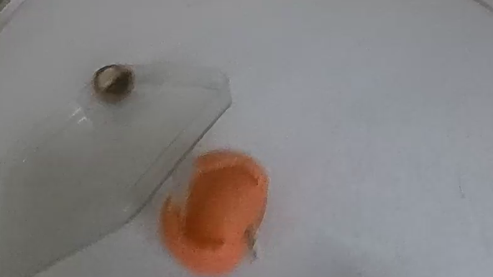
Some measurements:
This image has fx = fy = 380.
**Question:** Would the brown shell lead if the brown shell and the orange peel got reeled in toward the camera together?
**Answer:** No

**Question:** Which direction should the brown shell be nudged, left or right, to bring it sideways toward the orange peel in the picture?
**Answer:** Right

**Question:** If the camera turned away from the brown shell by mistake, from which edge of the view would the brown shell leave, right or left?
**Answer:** Left

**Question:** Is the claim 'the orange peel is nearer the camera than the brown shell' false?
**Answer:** No

